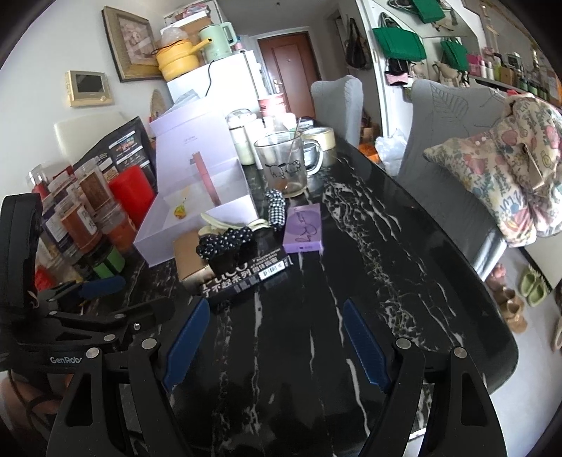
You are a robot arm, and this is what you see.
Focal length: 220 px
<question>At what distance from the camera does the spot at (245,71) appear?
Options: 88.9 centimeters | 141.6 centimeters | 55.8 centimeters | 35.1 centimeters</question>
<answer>88.9 centimeters</answer>
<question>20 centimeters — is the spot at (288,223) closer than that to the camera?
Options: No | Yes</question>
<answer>No</answer>
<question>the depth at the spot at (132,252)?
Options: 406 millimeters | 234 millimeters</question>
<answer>406 millimeters</answer>
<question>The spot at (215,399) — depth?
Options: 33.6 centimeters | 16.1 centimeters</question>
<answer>16.1 centimeters</answer>
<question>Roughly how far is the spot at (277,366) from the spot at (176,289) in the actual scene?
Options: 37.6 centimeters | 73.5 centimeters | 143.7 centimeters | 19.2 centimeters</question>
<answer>19.2 centimeters</answer>
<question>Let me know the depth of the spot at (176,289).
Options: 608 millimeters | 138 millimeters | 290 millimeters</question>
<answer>290 millimeters</answer>
